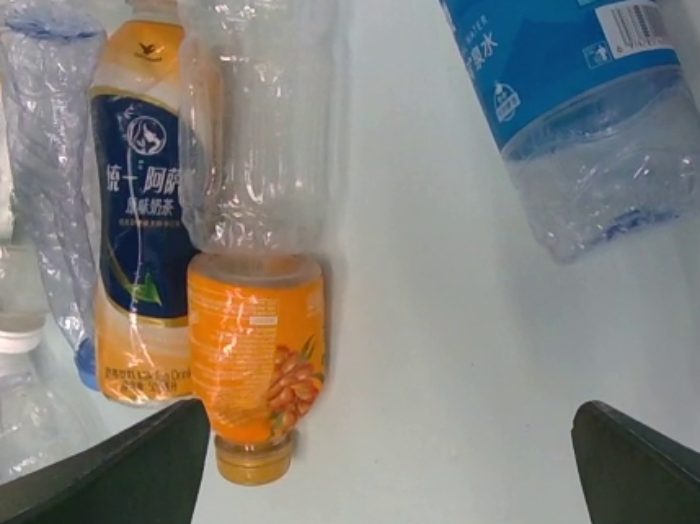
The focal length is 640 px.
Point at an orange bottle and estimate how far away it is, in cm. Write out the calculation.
Location: (258, 304)
Opposite edges: (193, 372), (327, 365)
Span in pixels = √((327 - 193)² + (372 - 365)²) = 134 px
Actual span ≈ 6.4 cm
Depth = focal length · actual span / span in pixels = 640 · 6.4 / 134 = 30.6 cm
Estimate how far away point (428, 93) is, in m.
0.279
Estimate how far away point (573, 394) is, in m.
0.268
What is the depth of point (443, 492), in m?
0.309
